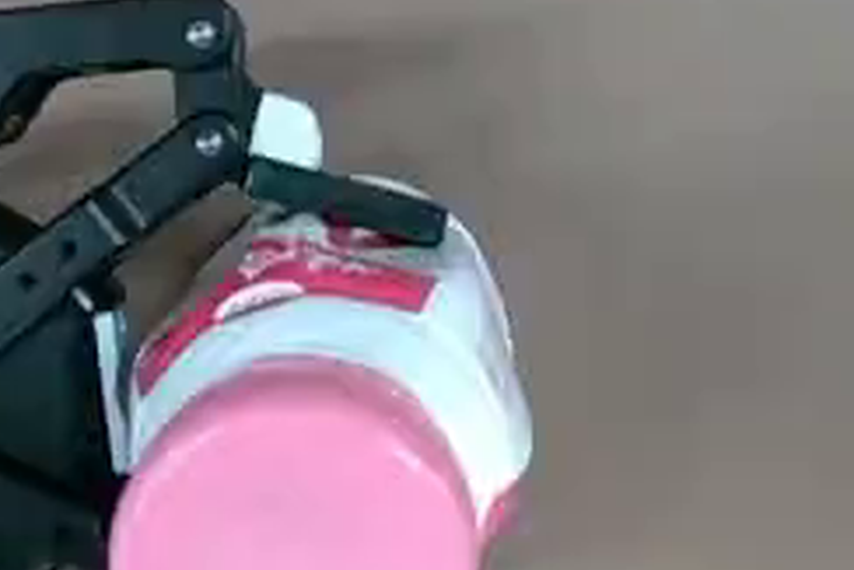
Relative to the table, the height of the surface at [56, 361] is 9.6 centimeters.
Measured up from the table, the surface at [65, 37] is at 8.5 centimeters.
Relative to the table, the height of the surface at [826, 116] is 0.0 centimeters.
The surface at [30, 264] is 9.9 centimeters above the table.
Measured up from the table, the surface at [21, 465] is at 9.6 centimeters.
